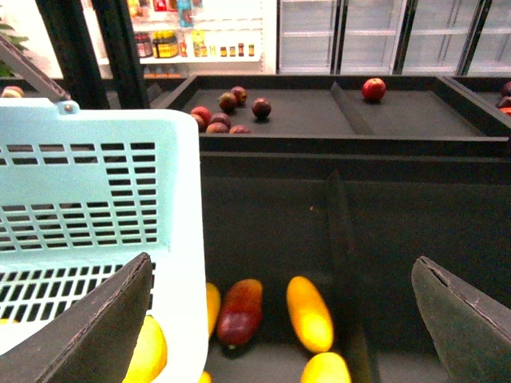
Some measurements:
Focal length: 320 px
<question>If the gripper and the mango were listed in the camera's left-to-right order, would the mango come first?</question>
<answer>No</answer>
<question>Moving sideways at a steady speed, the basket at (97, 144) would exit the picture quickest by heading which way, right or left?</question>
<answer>Left</answer>
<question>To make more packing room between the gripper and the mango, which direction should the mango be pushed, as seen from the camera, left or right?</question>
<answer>Right</answer>
